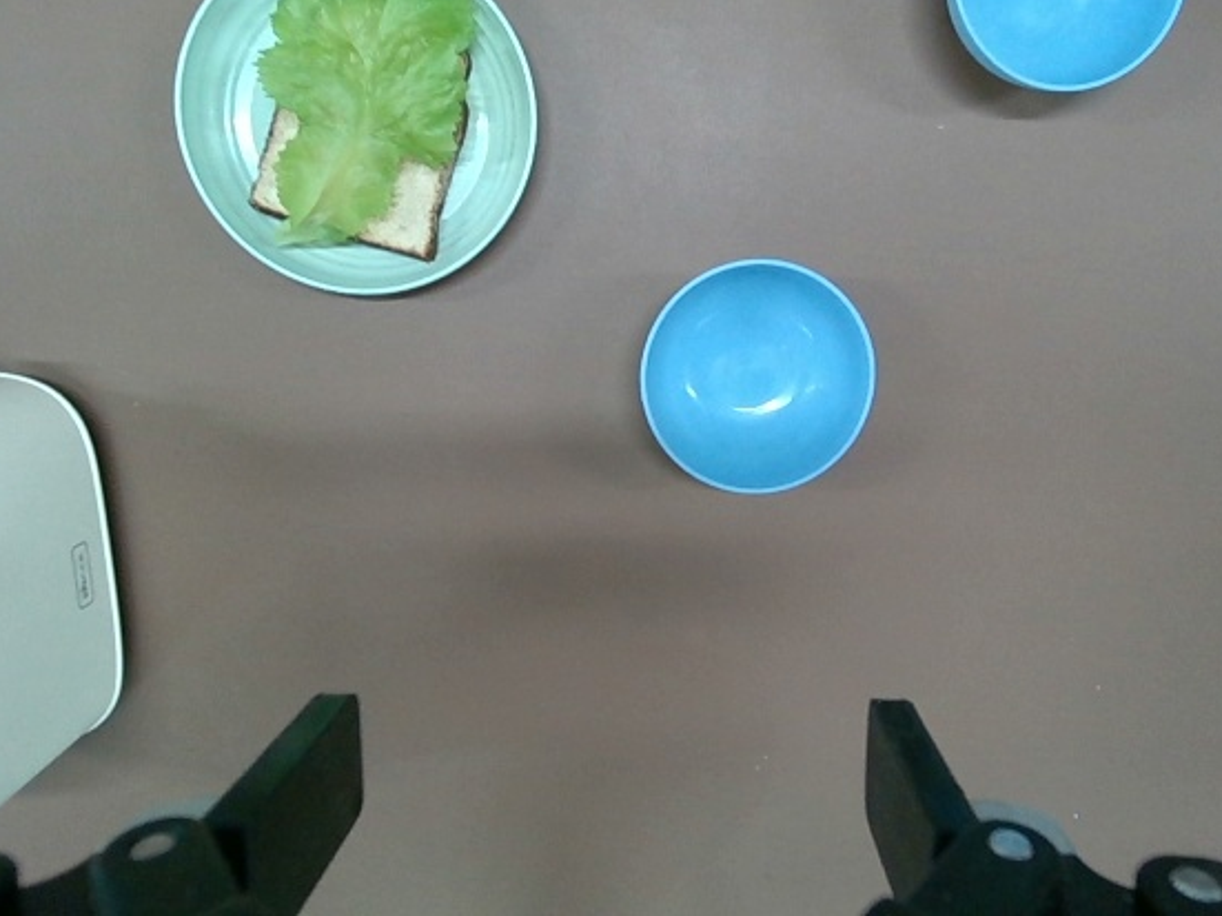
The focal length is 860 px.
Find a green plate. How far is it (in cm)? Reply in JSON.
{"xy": [225, 107], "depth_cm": 48.6}
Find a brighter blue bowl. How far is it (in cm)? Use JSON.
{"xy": [757, 362], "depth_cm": 52.9}
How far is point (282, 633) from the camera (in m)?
0.551
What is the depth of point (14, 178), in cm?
49.9
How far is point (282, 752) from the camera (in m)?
0.127
